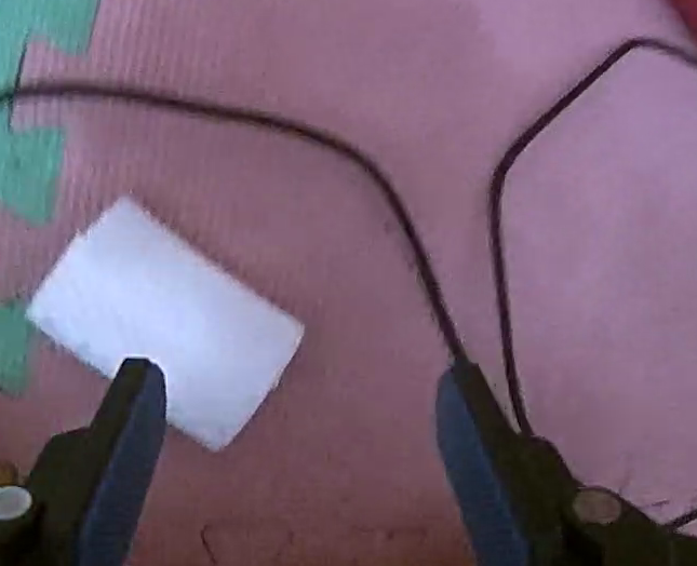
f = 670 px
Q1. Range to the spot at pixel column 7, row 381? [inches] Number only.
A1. 8.0

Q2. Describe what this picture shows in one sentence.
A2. A gripper's two dark fingers with blue-grey inner pads reach over a pink mat with green pieces at its edge, where a folded white tissue-like item lies near dark cables.

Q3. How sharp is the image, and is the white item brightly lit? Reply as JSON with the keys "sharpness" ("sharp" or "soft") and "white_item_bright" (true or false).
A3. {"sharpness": "soft", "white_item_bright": true}

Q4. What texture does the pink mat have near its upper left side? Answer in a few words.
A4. Fine parallel ridges

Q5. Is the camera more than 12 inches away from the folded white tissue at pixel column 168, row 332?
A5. No

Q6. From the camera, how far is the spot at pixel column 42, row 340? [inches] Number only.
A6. 8.2

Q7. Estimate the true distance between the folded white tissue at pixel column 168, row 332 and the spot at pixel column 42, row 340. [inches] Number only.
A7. 1.7

